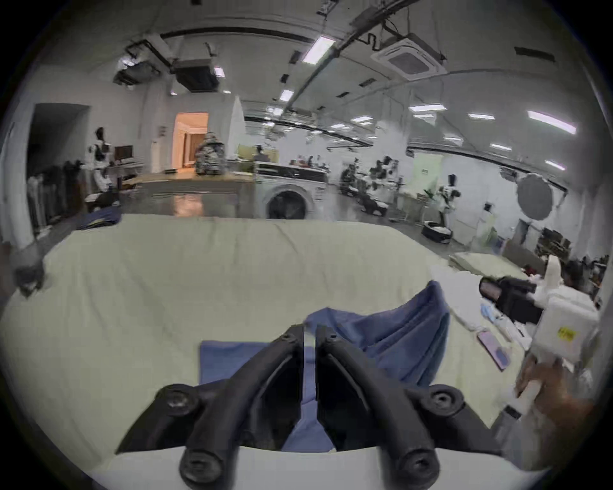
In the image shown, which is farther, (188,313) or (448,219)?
(448,219)

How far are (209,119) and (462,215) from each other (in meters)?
7.77

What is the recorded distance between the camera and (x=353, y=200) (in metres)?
5.93

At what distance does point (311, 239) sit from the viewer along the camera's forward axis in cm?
78.4

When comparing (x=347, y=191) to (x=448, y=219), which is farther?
(x=347, y=191)

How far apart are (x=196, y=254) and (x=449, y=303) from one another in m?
0.85

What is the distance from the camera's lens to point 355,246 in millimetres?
784

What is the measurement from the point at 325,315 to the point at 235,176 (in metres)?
1.17

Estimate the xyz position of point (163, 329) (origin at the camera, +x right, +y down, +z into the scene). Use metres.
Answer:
(-0.281, 0.167, 0.259)

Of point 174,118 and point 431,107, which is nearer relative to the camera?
point 431,107

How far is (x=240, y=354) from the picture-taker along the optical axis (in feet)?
0.90

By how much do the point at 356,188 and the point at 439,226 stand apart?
3.83m

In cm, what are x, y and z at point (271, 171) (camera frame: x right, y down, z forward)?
(-26.8, -57.6, 132.5)

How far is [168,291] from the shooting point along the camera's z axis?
0.35 meters

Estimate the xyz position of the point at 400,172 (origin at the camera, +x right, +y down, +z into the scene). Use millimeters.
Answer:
(3636, -2817, 6124)

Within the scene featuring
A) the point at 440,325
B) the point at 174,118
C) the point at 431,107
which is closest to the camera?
the point at 440,325

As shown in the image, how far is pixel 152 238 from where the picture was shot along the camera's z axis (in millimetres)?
538

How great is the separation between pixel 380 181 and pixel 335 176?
394.2 centimetres

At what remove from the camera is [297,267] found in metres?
0.56

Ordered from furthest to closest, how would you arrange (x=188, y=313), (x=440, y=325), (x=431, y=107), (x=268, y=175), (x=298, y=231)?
(x=431, y=107), (x=268, y=175), (x=298, y=231), (x=188, y=313), (x=440, y=325)

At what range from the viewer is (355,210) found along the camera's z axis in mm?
4625

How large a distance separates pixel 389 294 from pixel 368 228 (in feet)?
2.11

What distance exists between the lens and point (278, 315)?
1.246ft
